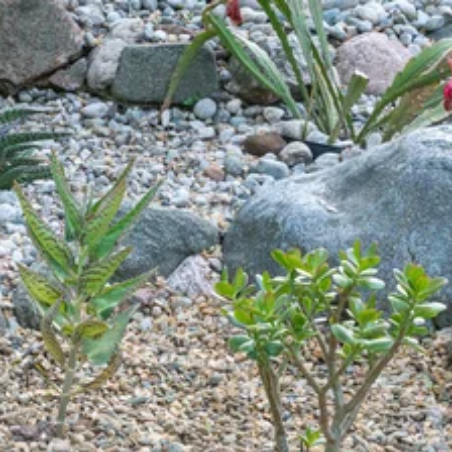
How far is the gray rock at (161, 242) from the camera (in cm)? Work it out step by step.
Edge pixels: (120, 240), (219, 240)
True size ≈ 34.3 cm
Size in pixels = 219 - 120 = 99 px
Focal length ≈ 1480 px
Depth = focal length × true size / size in pixels = 1480 × 34.3 / 99 = 512.8 cm
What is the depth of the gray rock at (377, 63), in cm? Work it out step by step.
Edge pixels: (384, 33), (343, 83)
True size ≈ 28.9 cm
Size in pixels = √((384 - 343)² + (83 - 33)²) = 65 px
Depth = focal length × true size / size in pixels = 1480 × 28.9 / 65 = 658.0 cm
